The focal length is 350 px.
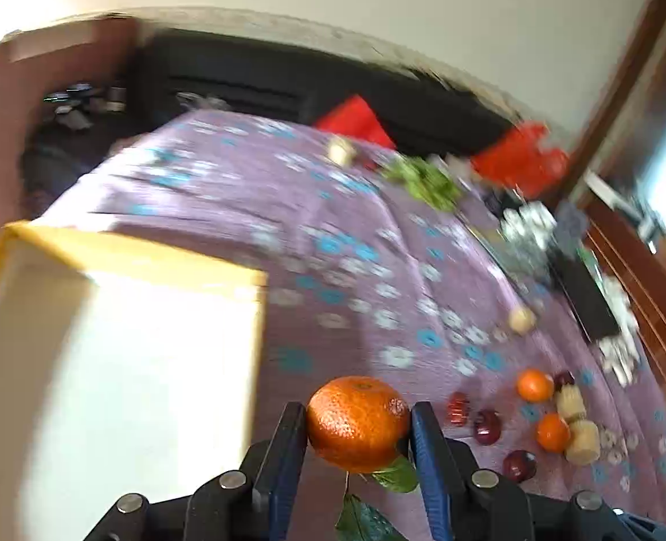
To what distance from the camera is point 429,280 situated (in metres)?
0.368

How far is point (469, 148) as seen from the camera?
1.417 meters

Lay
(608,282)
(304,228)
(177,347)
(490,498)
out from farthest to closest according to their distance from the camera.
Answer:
(608,282), (304,228), (177,347), (490,498)

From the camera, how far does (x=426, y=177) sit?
0.530 meters

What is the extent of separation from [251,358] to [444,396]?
159 millimetres

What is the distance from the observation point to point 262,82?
1.267 m

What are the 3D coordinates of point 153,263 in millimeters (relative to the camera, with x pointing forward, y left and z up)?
(237, 132, 9)

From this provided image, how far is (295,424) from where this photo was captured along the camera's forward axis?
97mm

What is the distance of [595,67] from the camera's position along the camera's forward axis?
123.3 cm

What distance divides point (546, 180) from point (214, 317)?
125.6 centimetres

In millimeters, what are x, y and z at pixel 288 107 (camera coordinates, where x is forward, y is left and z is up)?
(1311, 185, 662)

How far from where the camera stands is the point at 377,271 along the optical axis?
0.355m

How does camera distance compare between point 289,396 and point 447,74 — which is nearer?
point 289,396

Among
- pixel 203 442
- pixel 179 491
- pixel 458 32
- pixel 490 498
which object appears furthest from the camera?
pixel 458 32

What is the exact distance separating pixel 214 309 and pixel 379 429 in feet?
0.618

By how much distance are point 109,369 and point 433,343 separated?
261 millimetres

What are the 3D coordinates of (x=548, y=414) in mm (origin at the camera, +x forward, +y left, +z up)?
(242, -185, -118)

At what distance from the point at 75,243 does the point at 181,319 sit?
0.109 m

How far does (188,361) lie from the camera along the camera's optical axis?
8.47 inches

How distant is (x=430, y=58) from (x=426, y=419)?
5.611ft

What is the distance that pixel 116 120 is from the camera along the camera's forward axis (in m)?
1.073

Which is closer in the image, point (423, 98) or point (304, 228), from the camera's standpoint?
point (304, 228)

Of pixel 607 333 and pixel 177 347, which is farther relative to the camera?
pixel 607 333
